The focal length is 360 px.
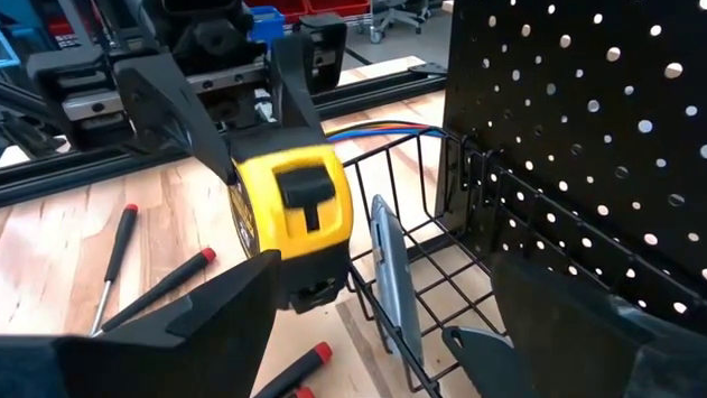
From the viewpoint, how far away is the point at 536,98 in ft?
0.690

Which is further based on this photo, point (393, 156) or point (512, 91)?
point (393, 156)

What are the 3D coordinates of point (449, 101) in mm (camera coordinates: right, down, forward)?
(75, -76, 281)

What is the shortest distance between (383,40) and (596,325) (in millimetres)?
3609

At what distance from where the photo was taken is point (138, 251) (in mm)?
394

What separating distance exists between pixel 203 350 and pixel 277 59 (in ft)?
0.656

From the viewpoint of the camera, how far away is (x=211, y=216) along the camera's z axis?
0.430m

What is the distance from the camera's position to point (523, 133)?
0.227 metres

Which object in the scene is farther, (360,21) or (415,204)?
(360,21)

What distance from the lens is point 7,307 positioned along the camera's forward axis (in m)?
0.346

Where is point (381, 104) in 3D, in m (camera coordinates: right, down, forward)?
(0.048, -0.162, 0.624)

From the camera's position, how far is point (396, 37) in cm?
341.1

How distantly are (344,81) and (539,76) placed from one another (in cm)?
53.9

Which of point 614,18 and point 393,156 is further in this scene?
point 393,156

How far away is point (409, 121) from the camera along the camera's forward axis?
572 millimetres

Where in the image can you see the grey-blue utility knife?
[392,277]

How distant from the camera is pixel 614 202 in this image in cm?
18.8

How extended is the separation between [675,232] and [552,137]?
7.5 cm
